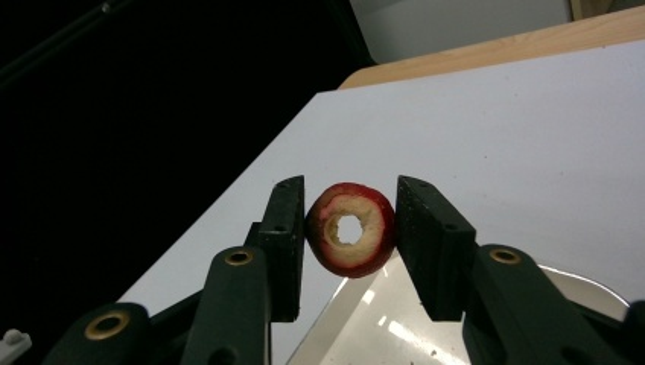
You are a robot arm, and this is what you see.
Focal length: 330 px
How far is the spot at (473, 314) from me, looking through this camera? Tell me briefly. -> 6.8 cm from the camera.
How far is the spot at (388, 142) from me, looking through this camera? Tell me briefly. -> 35.7 cm from the camera.
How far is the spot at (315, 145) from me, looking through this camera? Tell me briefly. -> 45.5 cm from the camera.
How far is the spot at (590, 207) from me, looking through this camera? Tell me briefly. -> 18.8 cm from the camera.
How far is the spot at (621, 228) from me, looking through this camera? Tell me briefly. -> 17.3 cm from the camera.
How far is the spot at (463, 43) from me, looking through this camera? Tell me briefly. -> 144.2 cm from the camera.
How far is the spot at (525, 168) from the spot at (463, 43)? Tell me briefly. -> Around 143.0 cm, point to point.
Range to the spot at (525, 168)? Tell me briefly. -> 23.4 cm or so.
